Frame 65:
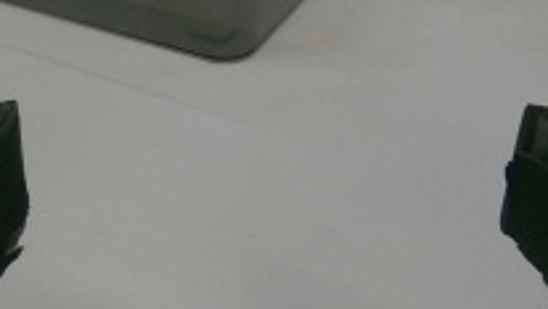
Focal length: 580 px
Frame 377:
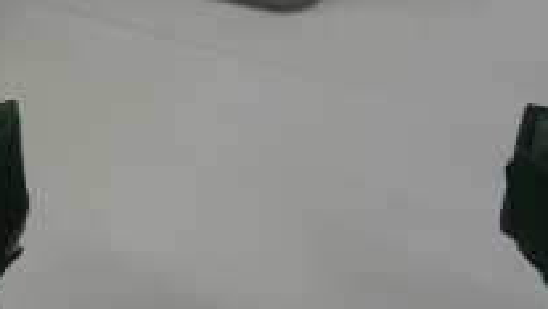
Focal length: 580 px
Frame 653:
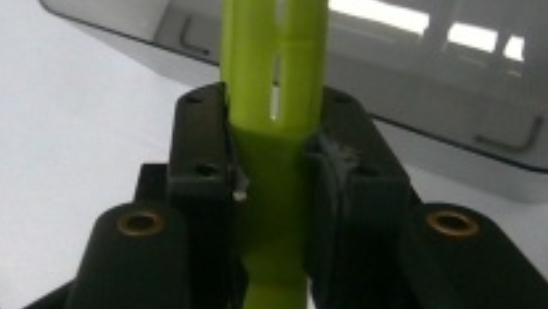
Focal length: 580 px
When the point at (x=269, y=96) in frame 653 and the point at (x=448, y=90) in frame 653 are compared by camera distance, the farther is the point at (x=448, y=90) in frame 653.
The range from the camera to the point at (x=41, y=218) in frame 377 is 8 inches.
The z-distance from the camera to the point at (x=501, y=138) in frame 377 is 9 inches.
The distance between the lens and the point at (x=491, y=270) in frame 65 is 8 inches.
